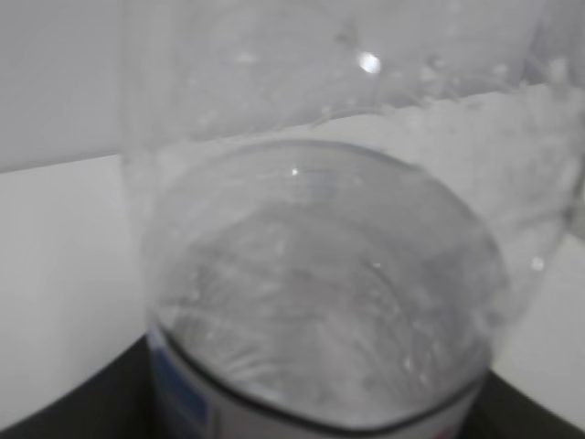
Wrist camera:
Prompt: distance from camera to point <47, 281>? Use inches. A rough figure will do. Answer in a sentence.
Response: Point <47, 281> appears at a camera distance of 10 inches.

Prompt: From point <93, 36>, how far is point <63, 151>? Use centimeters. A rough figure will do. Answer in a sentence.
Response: The direct distance between point <93, 36> and point <63, 151> works out to 10 centimeters.

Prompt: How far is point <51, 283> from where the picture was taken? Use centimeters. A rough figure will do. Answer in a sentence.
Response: Along the camera's viewing axis, point <51, 283> is 26 centimeters out.

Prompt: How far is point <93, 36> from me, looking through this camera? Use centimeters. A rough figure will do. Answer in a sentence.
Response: The range from the camera to point <93, 36> is 34 centimeters.

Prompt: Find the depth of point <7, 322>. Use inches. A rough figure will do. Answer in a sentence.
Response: Along the camera's viewing axis, point <7, 322> is 9 inches out.

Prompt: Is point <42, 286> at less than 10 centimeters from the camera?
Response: No

